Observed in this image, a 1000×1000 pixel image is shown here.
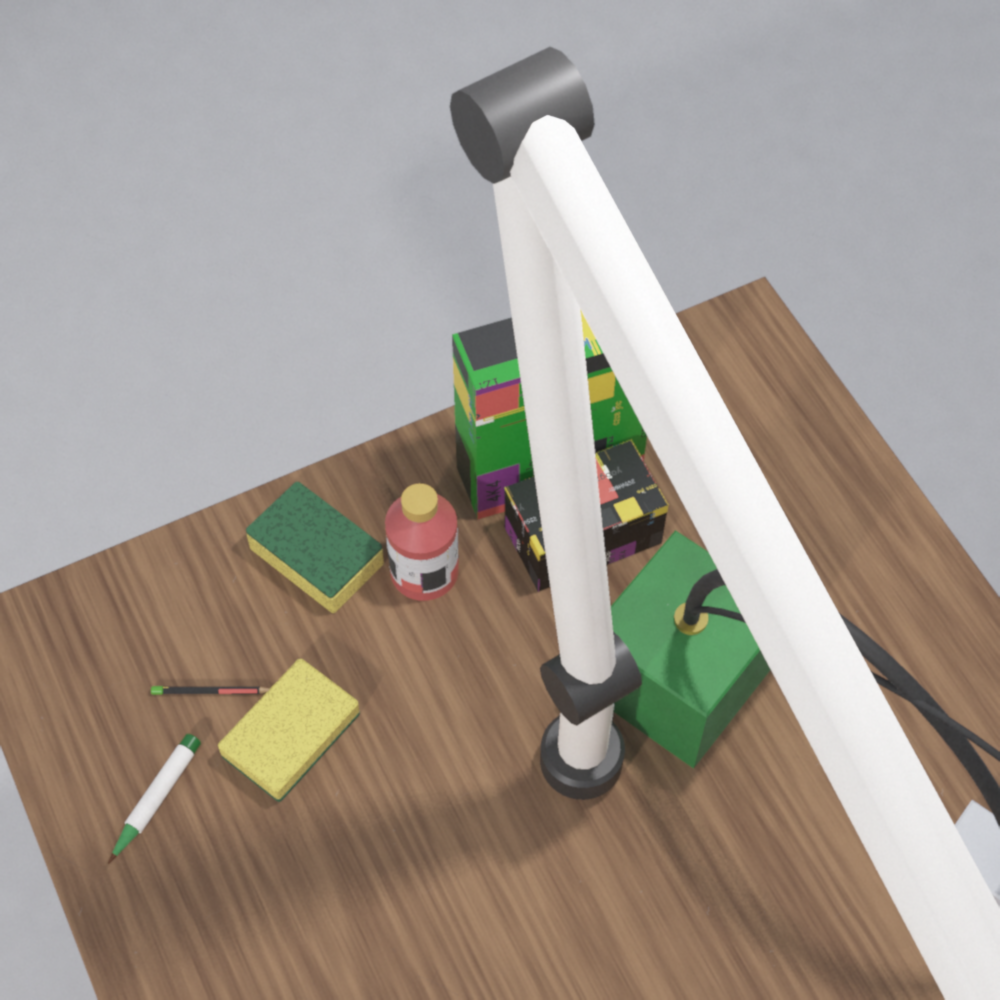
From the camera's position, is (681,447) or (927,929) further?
(681,447)

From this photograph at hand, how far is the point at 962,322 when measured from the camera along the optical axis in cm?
265.3

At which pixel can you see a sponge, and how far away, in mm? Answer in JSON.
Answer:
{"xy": [315, 546], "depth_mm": 1532}

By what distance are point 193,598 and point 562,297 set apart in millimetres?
655

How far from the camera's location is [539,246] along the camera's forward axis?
0.969 meters

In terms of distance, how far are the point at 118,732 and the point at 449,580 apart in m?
0.311

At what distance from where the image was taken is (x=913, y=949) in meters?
1.385

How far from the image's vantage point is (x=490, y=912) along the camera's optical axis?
1399 mm

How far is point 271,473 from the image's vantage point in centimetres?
251.2

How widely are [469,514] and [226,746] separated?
12.26 inches

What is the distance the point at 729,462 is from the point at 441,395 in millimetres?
1754

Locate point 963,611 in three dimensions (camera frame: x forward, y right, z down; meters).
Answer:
(1.539, 0.409, 0.098)

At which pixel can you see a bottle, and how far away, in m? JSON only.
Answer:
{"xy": [422, 543], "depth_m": 1.465}

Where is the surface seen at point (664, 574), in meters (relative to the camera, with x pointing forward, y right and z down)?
(1.433, 0.135, 0.061)

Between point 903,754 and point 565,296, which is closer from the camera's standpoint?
point 903,754

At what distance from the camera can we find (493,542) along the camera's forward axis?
157.4cm

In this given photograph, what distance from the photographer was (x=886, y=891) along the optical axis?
140.9 cm

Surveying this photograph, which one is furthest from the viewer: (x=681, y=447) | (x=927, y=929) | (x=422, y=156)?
(x=422, y=156)

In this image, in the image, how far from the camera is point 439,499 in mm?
1482
